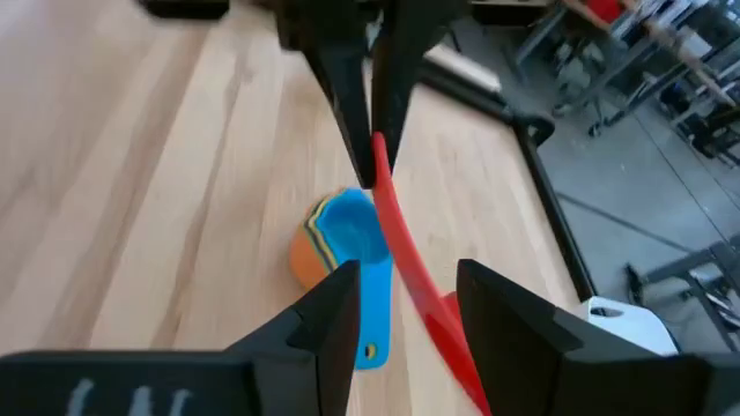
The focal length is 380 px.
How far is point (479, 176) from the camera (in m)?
0.558
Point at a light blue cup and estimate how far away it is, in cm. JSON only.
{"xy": [348, 224], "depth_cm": 31.6}
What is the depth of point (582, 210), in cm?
258.8
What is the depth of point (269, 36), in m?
0.487
